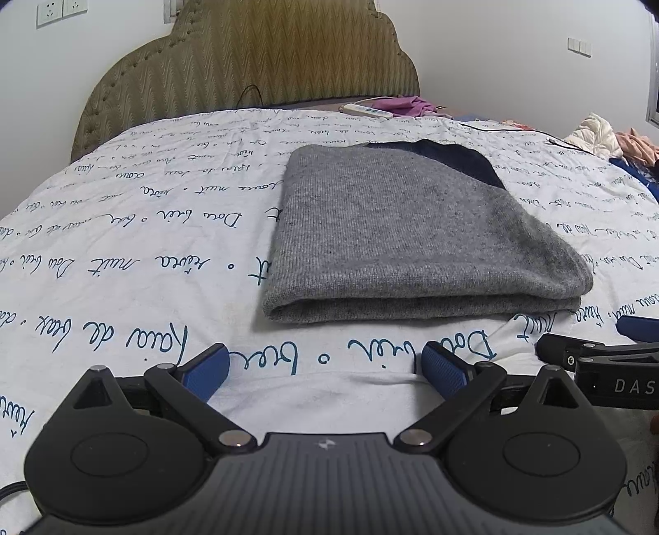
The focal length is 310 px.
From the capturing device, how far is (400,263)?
161 mm

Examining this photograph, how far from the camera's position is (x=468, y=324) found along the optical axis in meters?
0.157

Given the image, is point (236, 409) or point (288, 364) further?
point (288, 364)

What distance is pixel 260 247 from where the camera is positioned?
0.679 ft

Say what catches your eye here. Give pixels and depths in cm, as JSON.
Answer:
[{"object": "white bedspread", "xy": [136, 230], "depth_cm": 22.1}, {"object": "grey knitted sweater", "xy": [395, 230], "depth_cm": 20.0}, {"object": "padded headboard", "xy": [246, 57], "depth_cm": 89.5}]

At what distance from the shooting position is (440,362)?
117mm

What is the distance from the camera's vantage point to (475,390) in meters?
0.072

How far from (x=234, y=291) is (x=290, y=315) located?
0.140ft

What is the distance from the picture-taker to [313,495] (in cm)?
4.4

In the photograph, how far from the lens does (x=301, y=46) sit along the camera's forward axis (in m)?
1.035

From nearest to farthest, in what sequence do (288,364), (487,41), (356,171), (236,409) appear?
(236,409), (288,364), (356,171), (487,41)

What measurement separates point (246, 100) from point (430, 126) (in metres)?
0.721

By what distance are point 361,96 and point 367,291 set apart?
165.1 cm

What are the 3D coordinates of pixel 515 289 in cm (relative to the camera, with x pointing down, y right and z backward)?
(0.9, 10.8, -15.0)

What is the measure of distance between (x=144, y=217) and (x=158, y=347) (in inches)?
6.08

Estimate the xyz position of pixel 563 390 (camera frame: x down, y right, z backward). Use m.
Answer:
(0.034, 0.069, -0.064)

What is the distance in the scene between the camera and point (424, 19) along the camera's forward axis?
1.558 meters

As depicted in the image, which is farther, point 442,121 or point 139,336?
point 442,121
